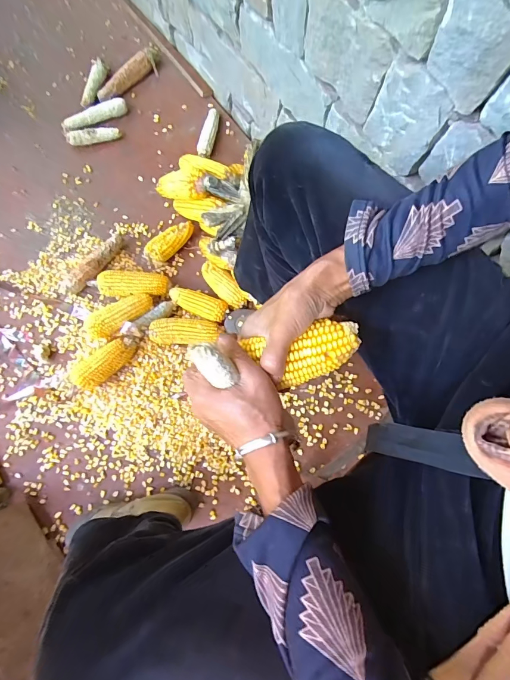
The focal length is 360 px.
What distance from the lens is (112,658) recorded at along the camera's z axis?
0.250m

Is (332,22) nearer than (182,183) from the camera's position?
Yes

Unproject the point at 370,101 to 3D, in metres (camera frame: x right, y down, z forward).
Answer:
(0.186, -0.384, 0.581)

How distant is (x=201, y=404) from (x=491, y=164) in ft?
1.021

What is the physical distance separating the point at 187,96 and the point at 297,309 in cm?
95.4

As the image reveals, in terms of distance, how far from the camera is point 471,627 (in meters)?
0.268

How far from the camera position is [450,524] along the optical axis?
28.5 centimetres

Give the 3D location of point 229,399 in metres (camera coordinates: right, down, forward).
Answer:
(-0.023, 0.052, 0.314)

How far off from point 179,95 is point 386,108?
67.4 centimetres

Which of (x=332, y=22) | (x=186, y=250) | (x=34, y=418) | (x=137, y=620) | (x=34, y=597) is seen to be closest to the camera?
(x=137, y=620)

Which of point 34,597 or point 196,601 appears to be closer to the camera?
point 196,601

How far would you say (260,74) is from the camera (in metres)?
0.785

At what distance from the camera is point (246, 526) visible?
29.4 cm

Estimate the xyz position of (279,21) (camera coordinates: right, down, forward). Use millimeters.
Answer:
(43, -565, 640)

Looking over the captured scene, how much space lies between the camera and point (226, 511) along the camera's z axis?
72.5cm

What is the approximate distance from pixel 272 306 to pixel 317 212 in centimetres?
10.8

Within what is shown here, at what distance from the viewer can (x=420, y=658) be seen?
11.19 inches

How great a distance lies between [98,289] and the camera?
83.1 cm

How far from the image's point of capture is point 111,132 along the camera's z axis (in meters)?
0.929

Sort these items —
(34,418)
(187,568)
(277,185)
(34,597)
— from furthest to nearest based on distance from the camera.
(34,418)
(34,597)
(277,185)
(187,568)

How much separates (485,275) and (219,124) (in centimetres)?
86.3

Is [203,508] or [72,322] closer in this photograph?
[203,508]

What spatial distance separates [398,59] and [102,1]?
104.3cm
